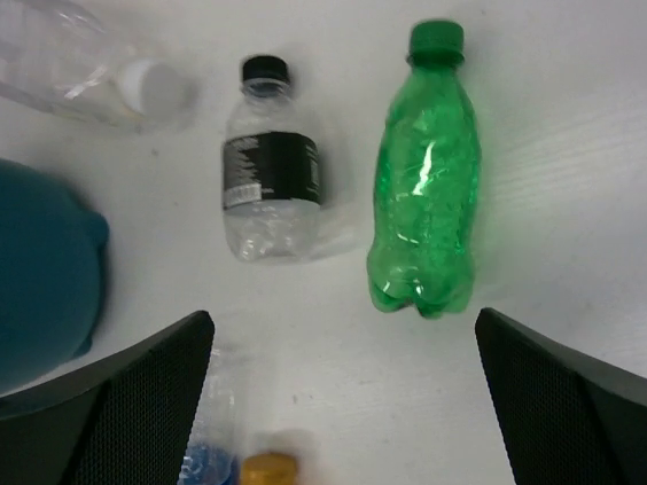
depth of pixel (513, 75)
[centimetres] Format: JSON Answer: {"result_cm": 25.6}
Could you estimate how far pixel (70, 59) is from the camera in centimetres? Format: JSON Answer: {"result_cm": 32.2}
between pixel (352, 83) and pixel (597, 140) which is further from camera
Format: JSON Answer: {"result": "pixel (352, 83)"}
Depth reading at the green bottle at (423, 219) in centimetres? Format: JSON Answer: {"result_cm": 23.4}
